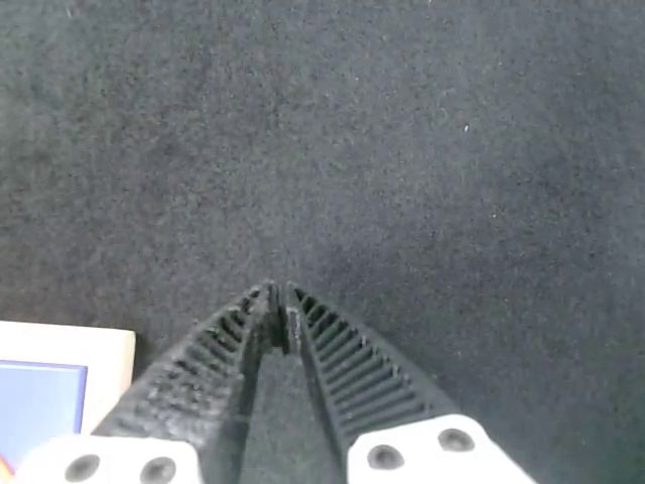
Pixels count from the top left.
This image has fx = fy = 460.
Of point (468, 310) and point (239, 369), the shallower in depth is point (239, 369).
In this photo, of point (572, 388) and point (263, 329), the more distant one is point (572, 388).
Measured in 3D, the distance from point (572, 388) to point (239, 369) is 113 mm.
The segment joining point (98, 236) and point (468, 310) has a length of 125 mm.
